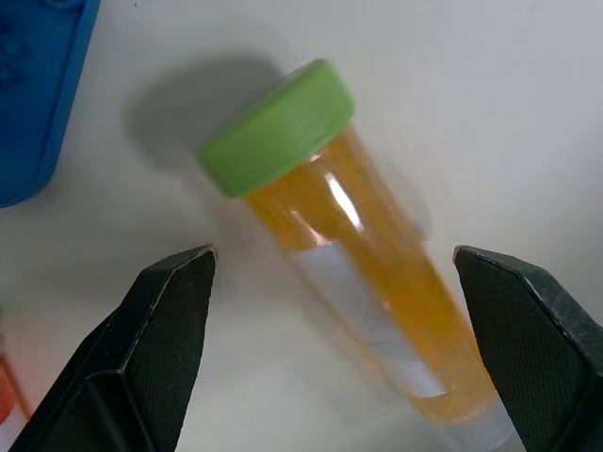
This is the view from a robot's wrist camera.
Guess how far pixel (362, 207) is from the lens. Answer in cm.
Along the camera's viewing axis, pixel (362, 207) is 8.9 cm out.
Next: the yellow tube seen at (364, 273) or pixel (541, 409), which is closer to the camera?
Between the yellow tube seen at (364, 273) and pixel (541, 409), the lens is nearest to pixel (541, 409).
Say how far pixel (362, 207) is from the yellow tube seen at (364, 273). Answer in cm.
distance from pixel (362, 207) to the yellow tube seen at (364, 273) is roughly 1.7 cm
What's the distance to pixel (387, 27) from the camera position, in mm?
From where the picture was taken, pixel (387, 27) is about 97 mm away.
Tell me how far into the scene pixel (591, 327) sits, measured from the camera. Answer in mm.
Pixel (591, 327) is at a depth of 62 mm.
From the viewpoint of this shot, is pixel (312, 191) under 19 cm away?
yes
